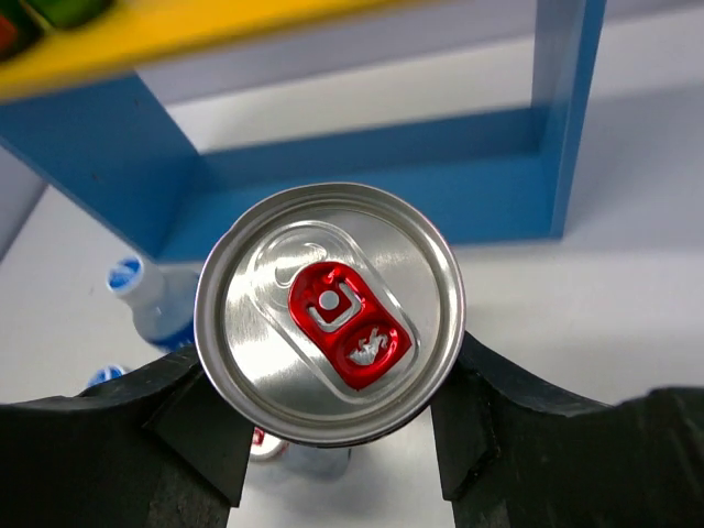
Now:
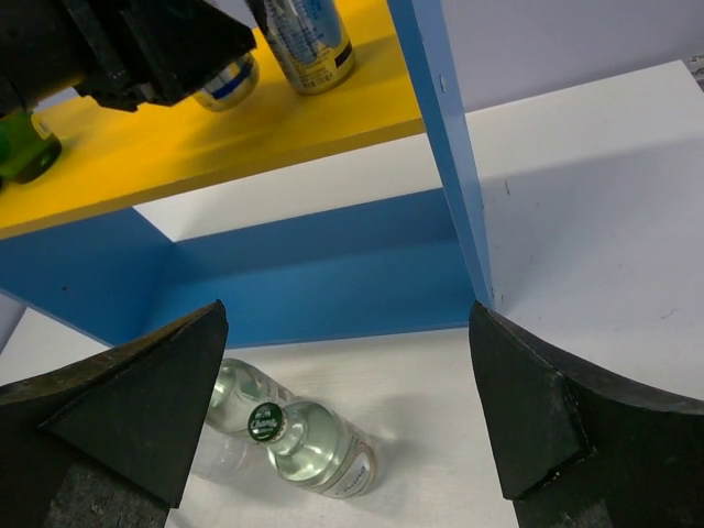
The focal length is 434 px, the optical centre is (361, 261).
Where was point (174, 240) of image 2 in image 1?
[201, 153]
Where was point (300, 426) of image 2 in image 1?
hidden
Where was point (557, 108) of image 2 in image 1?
[625, 39]
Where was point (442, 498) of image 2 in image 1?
hidden
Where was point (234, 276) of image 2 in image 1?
[271, 188]
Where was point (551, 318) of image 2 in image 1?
[623, 238]
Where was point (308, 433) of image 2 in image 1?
hidden
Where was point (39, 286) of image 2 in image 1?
[68, 167]
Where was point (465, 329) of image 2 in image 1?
[530, 246]
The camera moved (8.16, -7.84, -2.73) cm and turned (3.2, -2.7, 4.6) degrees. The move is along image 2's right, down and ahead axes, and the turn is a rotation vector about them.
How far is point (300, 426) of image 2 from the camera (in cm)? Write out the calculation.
Match in image 1: hidden, so can't triangulate
Depth by eye ~ 31.4 cm
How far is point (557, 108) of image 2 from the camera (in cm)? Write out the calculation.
Match in image 1: (625, 39)
Lens distortion: small
With the camera's turn undone = (625, 39) rotated by (-3.2, 2.7, -4.6) degrees = (628, 42)
Disparity in x = 628 - 557 = 71 px
Pixels from centre = 628 - 361 = 267 px
Depth = (focal length * move right - pixels from centre * move ahead) / disparity = (434 * 8.16 - 267 * (-2.73)) / 71 = (3541.44 - (-728.91)) / 71 = 4270.35 / 71 = 60.1 cm
